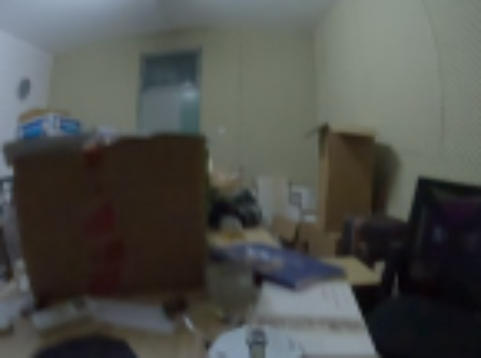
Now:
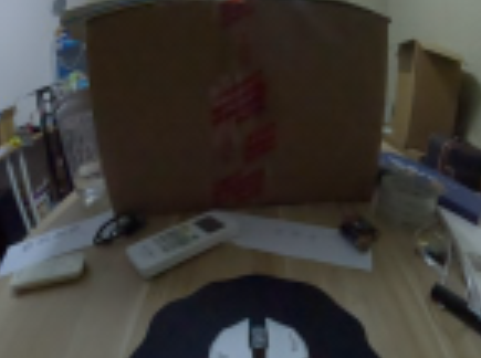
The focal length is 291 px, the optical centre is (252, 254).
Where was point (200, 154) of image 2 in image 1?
[79, 258]
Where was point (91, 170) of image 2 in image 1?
[23, 265]
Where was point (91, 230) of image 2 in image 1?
[17, 304]
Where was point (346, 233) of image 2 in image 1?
[166, 309]
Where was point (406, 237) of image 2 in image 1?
[217, 309]
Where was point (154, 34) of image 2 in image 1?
[49, 175]
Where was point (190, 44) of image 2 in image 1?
[68, 183]
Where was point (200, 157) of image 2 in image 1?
[79, 260]
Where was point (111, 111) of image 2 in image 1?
[28, 226]
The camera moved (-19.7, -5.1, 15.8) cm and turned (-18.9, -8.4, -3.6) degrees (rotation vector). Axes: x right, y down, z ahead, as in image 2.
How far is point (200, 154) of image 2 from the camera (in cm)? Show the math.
In image 1: (79, 258)
Lens distortion: too large to triangulate
Depth ≈ 37.0 cm
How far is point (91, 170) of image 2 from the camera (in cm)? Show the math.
In image 1: (23, 265)
Lens distortion: too large to triangulate
Depth ≈ 45.7 cm
